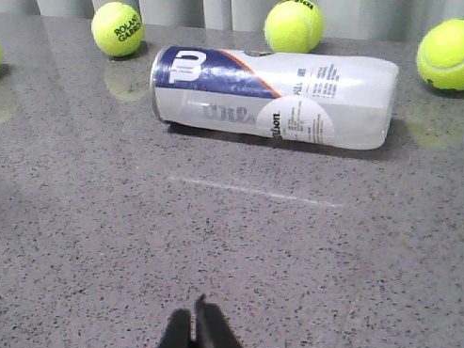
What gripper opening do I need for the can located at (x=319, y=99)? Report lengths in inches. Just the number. 2.8
